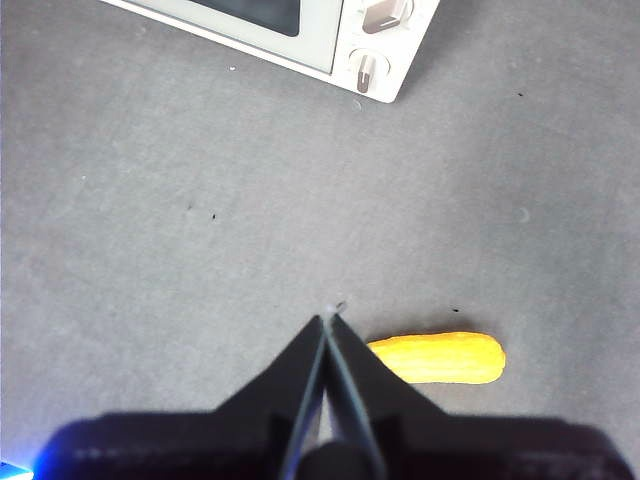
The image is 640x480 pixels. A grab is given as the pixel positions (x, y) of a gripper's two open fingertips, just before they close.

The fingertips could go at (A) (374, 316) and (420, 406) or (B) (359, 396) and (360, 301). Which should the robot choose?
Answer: A

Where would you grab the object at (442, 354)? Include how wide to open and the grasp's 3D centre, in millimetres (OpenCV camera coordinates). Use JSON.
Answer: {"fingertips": [[432, 321], [435, 392]], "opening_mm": 63, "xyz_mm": [97, 108, 413]}

